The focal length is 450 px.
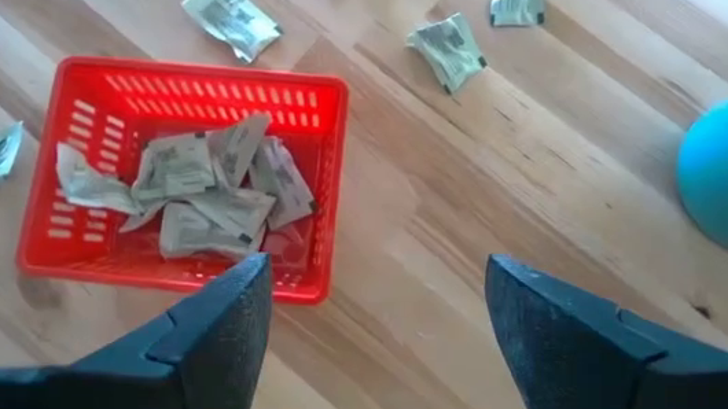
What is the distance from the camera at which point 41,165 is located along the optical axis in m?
0.217

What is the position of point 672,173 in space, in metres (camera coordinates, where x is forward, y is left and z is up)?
(0.283, -0.190, 0.019)

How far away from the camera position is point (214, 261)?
10.39 inches

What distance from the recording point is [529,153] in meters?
0.284

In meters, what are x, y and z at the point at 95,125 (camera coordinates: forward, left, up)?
(0.246, 0.154, 0.045)

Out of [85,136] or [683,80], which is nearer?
[85,136]

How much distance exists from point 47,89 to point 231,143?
0.457 feet

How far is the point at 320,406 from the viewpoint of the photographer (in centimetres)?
25.9

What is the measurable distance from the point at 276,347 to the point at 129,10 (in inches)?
9.56

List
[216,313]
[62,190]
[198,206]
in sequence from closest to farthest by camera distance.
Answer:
[216,313] < [62,190] < [198,206]

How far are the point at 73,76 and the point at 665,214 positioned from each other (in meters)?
0.351

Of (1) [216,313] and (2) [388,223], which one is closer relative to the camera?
(1) [216,313]

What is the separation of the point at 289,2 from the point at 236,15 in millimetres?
36

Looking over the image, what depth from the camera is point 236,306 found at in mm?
79

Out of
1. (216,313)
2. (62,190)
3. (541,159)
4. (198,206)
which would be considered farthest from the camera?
(541,159)

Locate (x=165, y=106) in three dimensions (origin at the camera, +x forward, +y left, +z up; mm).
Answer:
(260, 119, 59)

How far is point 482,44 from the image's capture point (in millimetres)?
293

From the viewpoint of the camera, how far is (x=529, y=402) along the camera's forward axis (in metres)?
0.089

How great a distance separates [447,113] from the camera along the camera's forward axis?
0.286 metres

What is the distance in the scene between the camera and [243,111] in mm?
257

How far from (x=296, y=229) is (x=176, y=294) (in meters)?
0.082

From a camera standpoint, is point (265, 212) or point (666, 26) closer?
point (265, 212)
